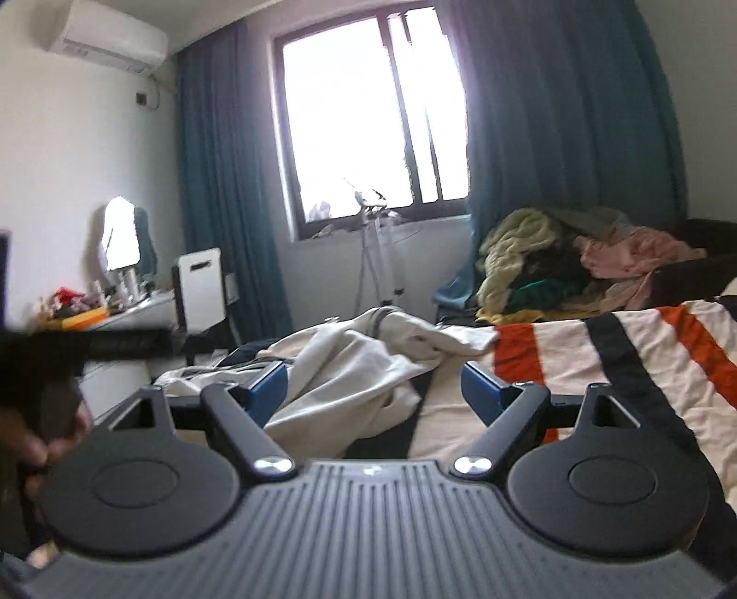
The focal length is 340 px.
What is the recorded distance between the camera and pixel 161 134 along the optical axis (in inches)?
74.82

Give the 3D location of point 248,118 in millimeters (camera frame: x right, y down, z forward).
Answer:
(-820, -1098, 1926)

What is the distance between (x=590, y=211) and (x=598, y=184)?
0.247 m

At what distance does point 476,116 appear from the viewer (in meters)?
1.571

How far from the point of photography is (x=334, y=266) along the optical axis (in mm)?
2042

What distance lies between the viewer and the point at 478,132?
1585 mm

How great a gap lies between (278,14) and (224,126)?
3.078ft

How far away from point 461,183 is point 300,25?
159.1 cm

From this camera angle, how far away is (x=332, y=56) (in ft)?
6.264

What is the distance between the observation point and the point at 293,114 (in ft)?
6.702

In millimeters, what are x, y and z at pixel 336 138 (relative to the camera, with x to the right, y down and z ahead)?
(-252, -954, 2029)

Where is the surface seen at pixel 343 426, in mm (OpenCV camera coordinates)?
(-43, 187, 438)

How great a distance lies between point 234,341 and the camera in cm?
181.4

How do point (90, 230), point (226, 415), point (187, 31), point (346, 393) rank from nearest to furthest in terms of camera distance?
point (226, 415) < point (346, 393) < point (90, 230) < point (187, 31)

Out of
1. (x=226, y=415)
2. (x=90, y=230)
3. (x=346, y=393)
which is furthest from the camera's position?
(x=90, y=230)

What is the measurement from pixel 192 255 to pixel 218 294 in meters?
0.272

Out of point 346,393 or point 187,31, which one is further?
point 187,31

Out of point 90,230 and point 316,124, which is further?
point 316,124

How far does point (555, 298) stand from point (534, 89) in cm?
113.4

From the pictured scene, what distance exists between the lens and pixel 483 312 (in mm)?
1433

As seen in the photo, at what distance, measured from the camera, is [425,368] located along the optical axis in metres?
0.611

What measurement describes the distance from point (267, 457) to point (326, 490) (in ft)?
0.051

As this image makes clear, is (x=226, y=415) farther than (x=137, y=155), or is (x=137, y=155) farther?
(x=137, y=155)
